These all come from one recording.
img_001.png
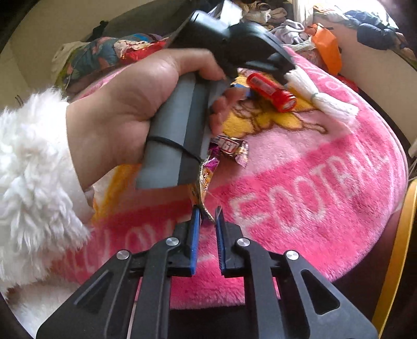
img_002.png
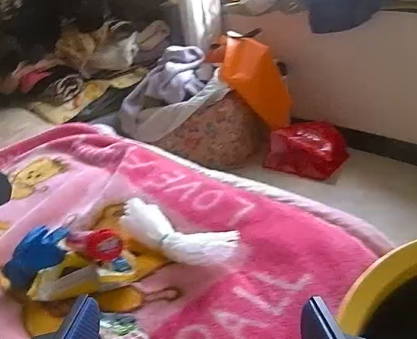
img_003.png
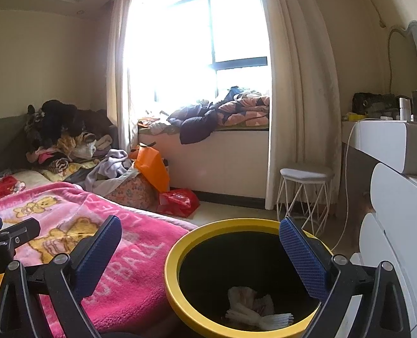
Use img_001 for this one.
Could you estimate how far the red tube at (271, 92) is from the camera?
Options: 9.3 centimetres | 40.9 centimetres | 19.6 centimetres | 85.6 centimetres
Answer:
19.6 centimetres
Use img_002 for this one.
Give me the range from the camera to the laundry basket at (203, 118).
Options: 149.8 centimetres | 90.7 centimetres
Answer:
149.8 centimetres
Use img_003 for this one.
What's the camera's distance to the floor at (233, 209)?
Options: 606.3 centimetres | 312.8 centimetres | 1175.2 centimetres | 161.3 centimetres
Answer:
161.3 centimetres
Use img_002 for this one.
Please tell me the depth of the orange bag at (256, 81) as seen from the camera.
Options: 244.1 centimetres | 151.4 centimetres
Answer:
151.4 centimetres
